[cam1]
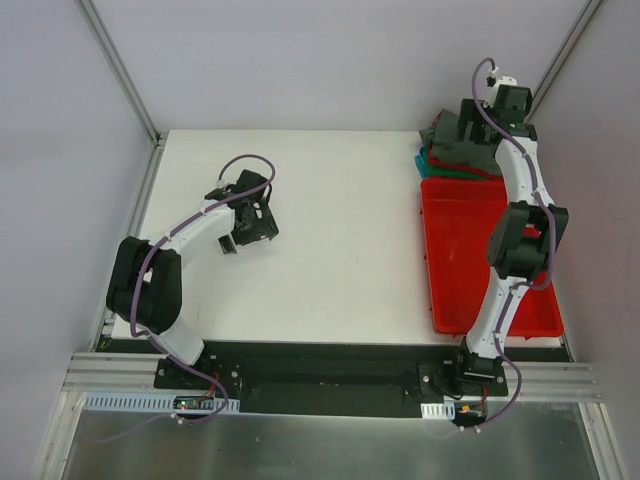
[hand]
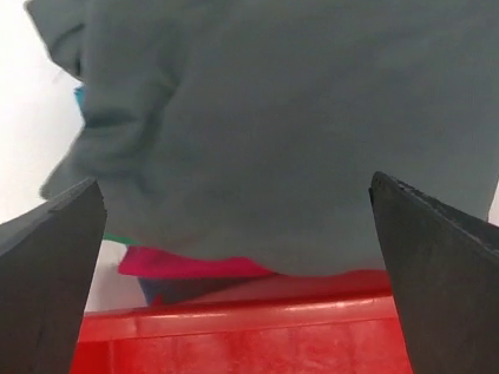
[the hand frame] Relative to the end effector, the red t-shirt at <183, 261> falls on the left.
